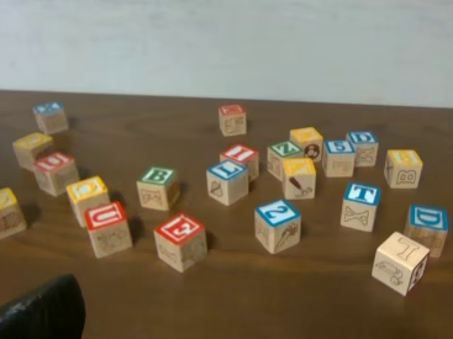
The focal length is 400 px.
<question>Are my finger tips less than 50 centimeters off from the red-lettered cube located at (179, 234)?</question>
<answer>Yes</answer>
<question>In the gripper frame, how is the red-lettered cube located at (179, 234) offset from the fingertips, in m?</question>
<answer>The TCP reaches the red-lettered cube located at (179, 234) after a tool-frame translation of 0.079 meters left, 0.110 meters down and 0.189 meters forward.</answer>
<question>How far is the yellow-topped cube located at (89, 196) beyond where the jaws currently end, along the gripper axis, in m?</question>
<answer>Looks like 0.236 meters.</answer>
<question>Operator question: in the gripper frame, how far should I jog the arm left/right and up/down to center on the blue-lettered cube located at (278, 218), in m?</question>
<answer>It's 0.002 meters left and 0.108 meters down in the gripper's frame.</answer>
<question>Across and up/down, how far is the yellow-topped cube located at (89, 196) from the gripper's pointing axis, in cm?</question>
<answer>The alignment correction needed for the yellow-topped cube located at (89, 196) in the gripper frame is 16.9 centimeters left and 10.2 centimeters down.</answer>
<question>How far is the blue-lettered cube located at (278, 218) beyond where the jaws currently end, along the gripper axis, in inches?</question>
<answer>Something like 8.3 inches.</answer>
